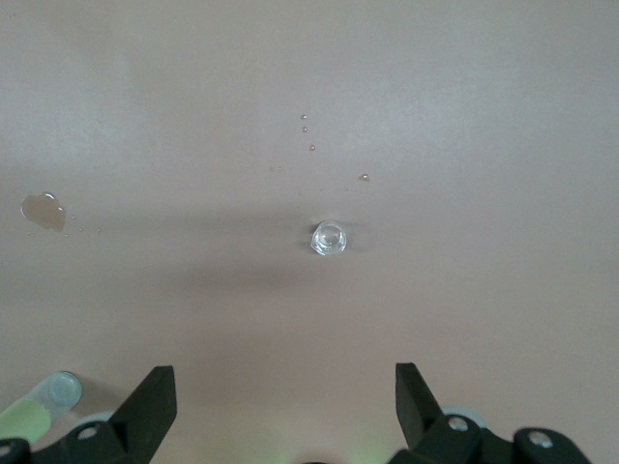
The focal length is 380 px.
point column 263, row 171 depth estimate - 60.7 cm
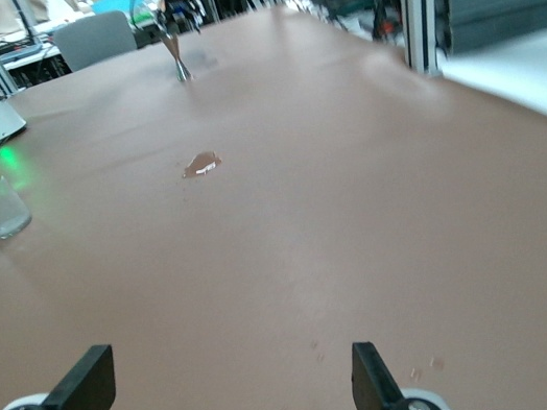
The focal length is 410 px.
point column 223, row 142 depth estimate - 72.0 cm
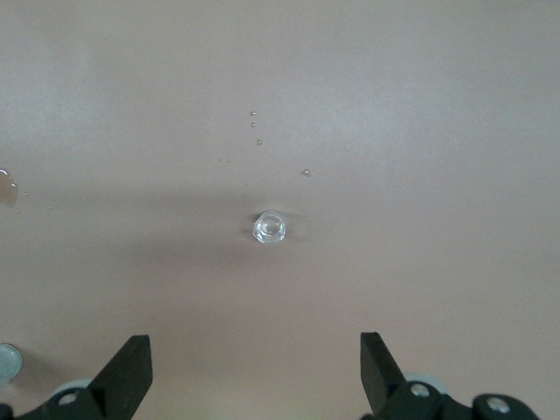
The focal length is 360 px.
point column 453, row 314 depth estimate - 65.3 cm
